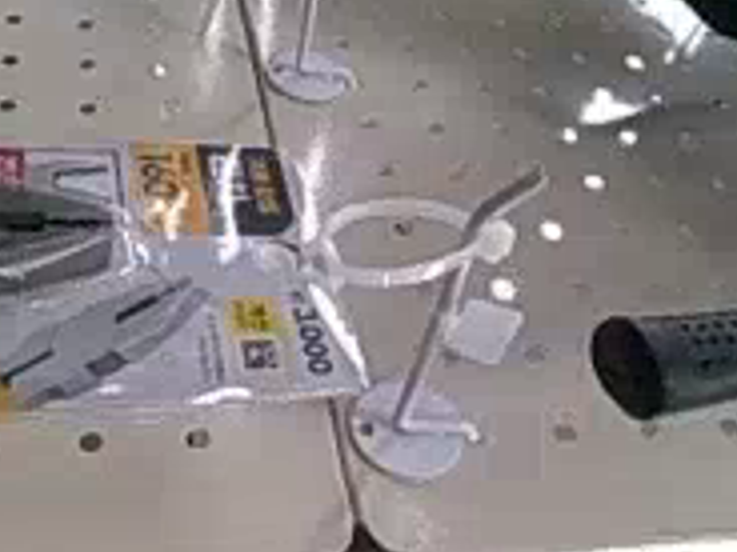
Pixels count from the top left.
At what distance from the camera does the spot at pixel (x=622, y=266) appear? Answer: The depth is 330 mm.
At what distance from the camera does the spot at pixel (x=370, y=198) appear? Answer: The depth is 321 mm.
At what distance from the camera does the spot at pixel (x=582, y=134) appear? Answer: The depth is 385 mm.
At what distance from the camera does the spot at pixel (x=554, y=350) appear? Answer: The depth is 292 mm.
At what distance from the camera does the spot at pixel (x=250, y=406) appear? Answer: The depth is 244 mm.
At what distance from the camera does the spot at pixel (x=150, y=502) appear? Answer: The depth is 215 mm.
